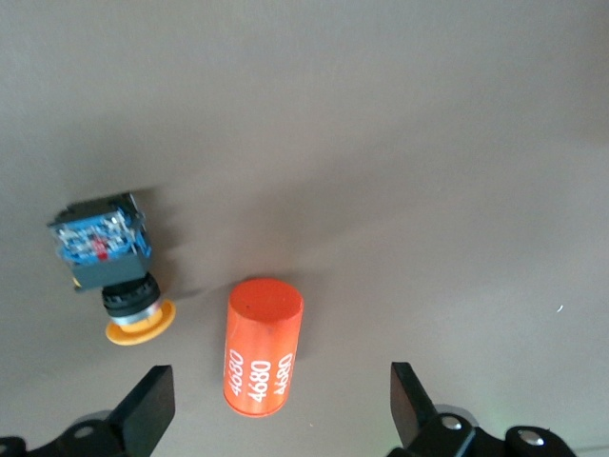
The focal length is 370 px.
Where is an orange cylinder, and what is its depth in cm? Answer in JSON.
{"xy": [265, 307], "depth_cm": 21.8}
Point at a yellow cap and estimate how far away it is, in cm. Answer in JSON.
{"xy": [140, 332], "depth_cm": 20.5}
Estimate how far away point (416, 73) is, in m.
0.205
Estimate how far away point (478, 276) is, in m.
0.291
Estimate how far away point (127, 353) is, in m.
0.247
